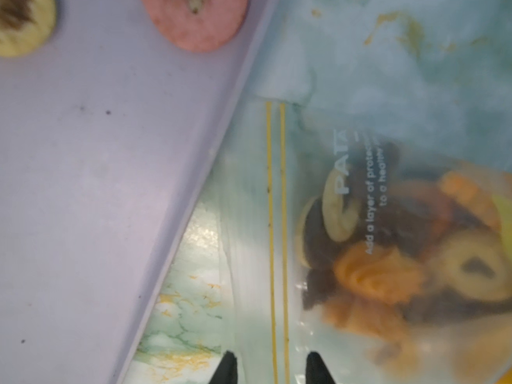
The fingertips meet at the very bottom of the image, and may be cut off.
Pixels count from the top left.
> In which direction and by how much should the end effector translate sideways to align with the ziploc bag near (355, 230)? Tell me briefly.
0.039 m to the right, approximately.
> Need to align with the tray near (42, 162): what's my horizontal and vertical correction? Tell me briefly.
Slide 0.085 m to the left and 0.062 m up.
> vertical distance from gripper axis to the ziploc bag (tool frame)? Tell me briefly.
You need 0.032 m up.
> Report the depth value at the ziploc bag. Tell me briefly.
Depth: 0.115 m.
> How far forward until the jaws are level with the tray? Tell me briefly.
Around 0.034 m to go.
